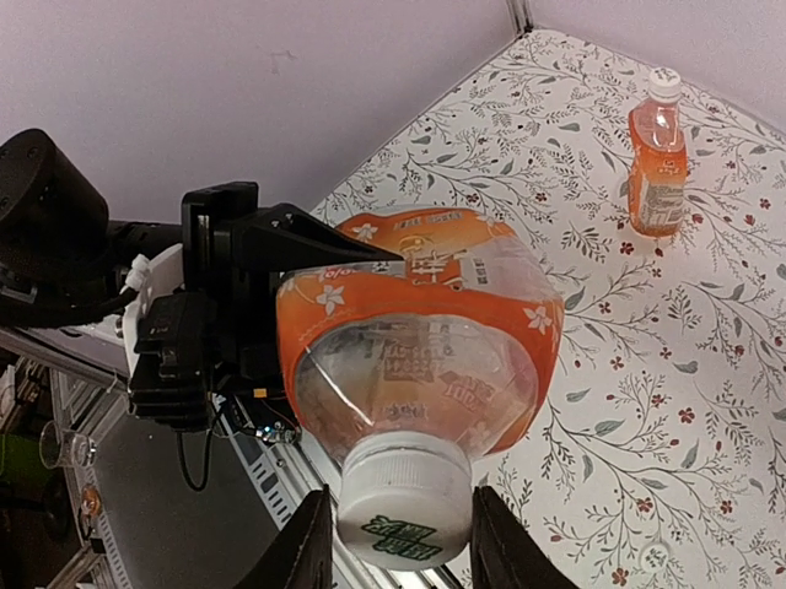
Which way would a fan aimed from the white cap near 405,500 at the bottle near 658,172 push the air, right or left as seen by the camera? right
Scanning the image from right to left, would you reach the bottle near 658,172 before or after the gripper? before
If I tell someone to run a cable straight from the camera to one object, which needs more cable, the bottle near 658,172 or the white cap near 405,500? the bottle
Reading the picture upward from its lower edge, which comes last, the white cap near 405,500 or the bottle near 658,172? the bottle
